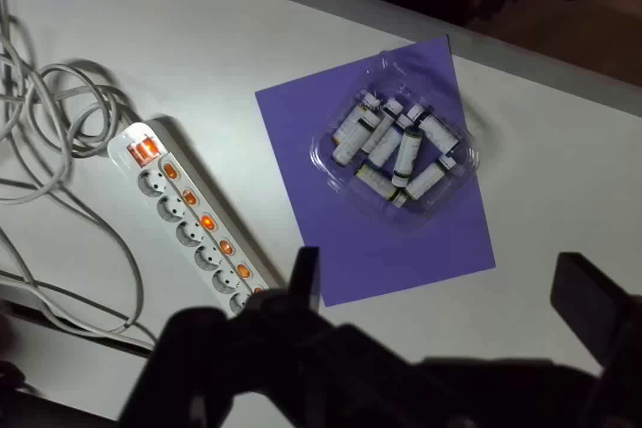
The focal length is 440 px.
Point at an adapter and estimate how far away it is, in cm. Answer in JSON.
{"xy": [197, 224], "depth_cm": 60.5}
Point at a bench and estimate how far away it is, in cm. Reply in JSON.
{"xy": [568, 172], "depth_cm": 58.9}
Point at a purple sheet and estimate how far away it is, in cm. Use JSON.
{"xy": [390, 256], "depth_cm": 63.5}
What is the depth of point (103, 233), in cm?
65.2
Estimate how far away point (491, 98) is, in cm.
56.7
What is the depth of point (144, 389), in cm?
8.5
